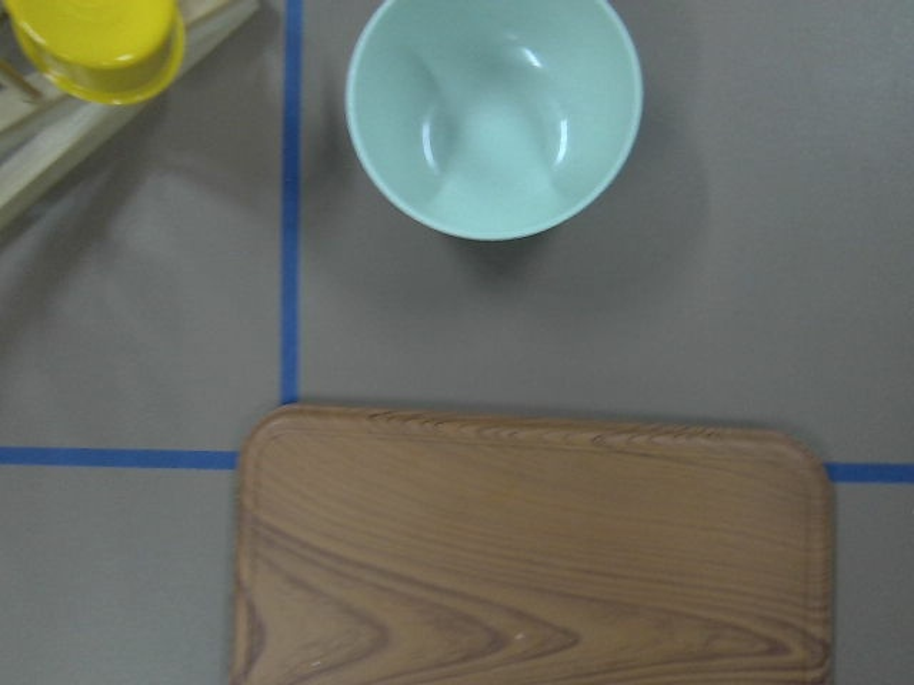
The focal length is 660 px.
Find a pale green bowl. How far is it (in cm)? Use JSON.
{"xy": [493, 110], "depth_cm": 35.5}
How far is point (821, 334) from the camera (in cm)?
33.8
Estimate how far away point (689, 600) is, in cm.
32.4
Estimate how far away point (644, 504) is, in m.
0.33
